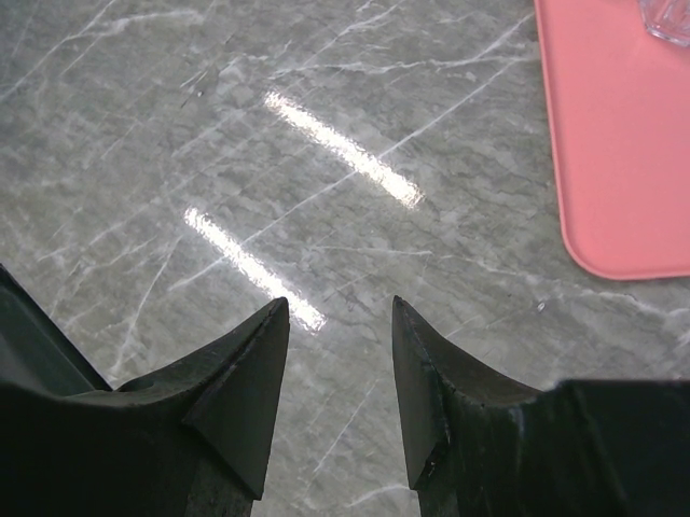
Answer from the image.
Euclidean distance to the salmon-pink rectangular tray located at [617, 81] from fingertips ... 0.27 meters.
